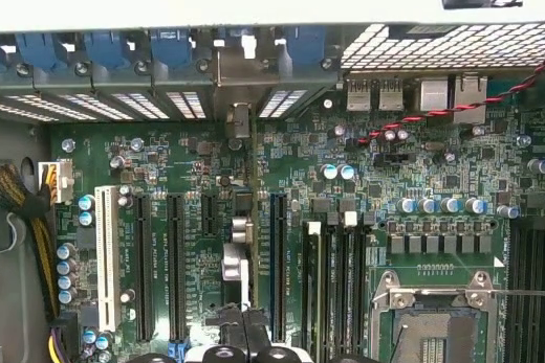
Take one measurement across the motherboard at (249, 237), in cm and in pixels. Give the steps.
Actual span ≈ 27.5 cm
Opposite edges: (57, 232), (510, 245)
Span in the image = sqrt((510 - 57)^2 + (245 - 232)^2) = 453 px
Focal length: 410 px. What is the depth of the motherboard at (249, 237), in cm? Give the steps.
Depth = focal length * actual span / span in the image = 410 * 27.5 / 453 = 24.9 cm
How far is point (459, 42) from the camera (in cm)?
16.4
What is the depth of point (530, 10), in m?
0.095
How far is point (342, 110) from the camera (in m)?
0.241
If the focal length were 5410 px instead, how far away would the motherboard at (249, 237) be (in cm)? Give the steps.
Depth = focal length * actual span / span in the image = 5410 * 27.5 / 453 = 328.4 cm
